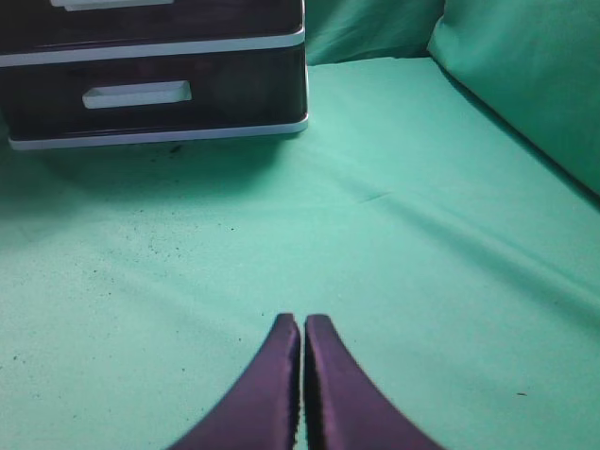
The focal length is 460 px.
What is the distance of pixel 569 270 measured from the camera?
309mm

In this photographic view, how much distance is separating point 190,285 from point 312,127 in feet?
0.780

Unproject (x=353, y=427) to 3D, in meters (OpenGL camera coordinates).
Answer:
(0.008, -0.030, -0.071)

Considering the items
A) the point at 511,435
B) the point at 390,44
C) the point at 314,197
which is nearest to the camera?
the point at 511,435

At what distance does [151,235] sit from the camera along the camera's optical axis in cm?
37.4

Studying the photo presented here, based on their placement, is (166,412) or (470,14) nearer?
(166,412)

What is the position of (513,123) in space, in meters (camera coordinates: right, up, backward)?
(0.205, 0.098, -0.444)

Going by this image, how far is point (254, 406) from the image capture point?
7.6 centimetres

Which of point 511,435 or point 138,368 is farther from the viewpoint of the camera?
point 138,368

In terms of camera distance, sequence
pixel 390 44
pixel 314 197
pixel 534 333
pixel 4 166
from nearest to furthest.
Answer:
pixel 534 333, pixel 314 197, pixel 4 166, pixel 390 44

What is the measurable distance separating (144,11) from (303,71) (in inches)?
6.15

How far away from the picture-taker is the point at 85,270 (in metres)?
0.348

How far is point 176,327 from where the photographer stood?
0.300 meters

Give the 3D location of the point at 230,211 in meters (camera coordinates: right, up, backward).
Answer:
(-0.059, 0.012, -0.389)

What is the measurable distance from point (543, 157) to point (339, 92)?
240 millimetres

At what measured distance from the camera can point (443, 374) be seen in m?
0.259

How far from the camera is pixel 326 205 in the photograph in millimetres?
385

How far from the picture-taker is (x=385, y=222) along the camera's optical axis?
362 millimetres

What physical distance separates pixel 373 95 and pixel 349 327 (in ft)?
1.085

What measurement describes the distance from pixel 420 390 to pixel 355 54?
49.5 cm

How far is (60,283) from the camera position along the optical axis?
0.341 metres

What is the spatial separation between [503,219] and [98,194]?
0.346 m

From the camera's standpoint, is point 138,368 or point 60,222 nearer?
point 138,368
